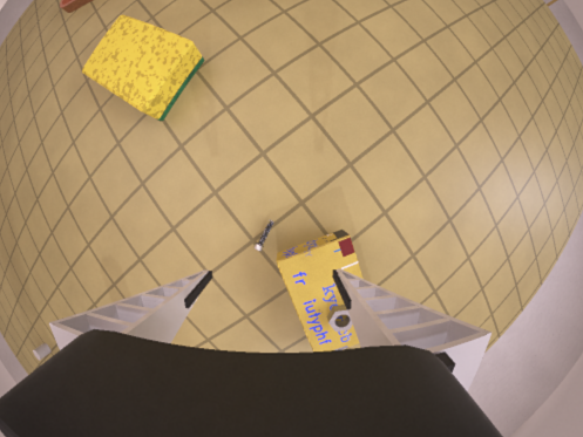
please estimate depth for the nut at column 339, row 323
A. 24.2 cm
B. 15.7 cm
B
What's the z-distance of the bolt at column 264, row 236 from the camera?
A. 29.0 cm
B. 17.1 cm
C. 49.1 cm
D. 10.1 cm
B
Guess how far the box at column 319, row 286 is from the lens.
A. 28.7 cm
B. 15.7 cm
B
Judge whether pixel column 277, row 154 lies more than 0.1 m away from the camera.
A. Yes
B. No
A
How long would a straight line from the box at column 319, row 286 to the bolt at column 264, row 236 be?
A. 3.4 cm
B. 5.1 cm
B
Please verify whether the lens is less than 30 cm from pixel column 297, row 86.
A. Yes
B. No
A
